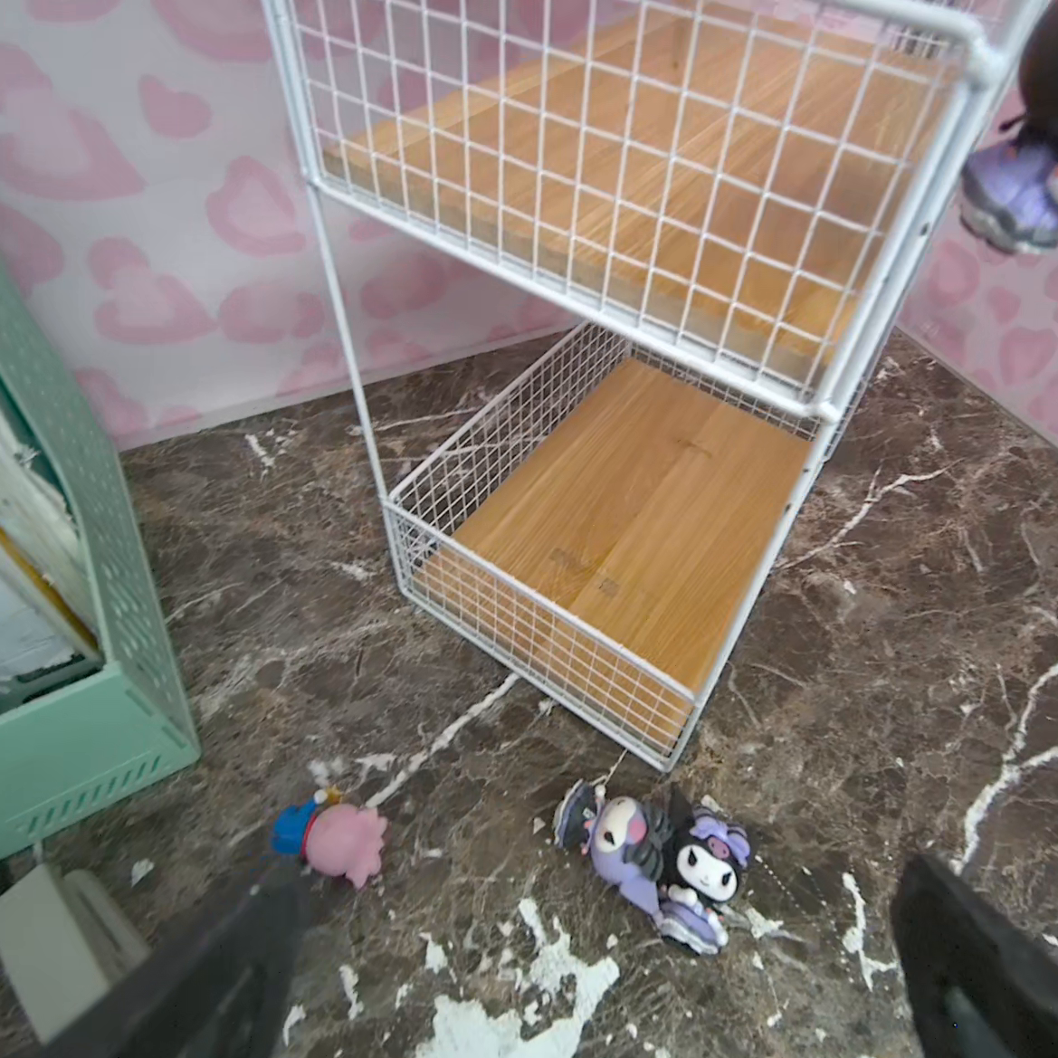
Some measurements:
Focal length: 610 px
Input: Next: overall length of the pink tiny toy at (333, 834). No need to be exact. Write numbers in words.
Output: Two inches.
